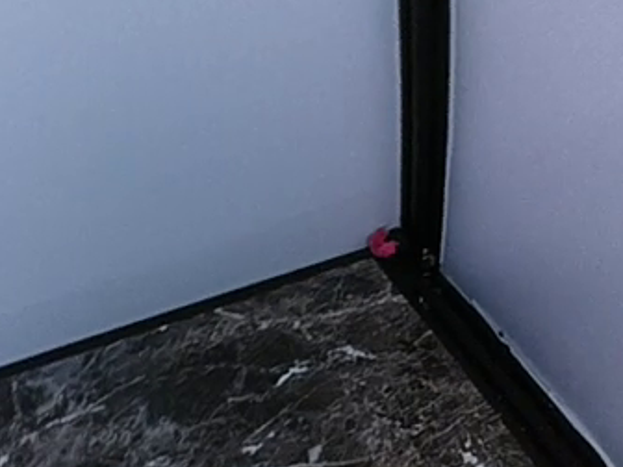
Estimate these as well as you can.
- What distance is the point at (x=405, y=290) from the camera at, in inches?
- 21.8in.
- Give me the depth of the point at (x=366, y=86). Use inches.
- 20.3in.
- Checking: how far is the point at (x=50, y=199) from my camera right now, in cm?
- 44.7cm.
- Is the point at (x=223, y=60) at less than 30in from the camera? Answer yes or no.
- Yes.
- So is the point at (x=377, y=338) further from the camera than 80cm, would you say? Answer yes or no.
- No.
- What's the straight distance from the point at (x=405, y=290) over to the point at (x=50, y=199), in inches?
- 12.0in.
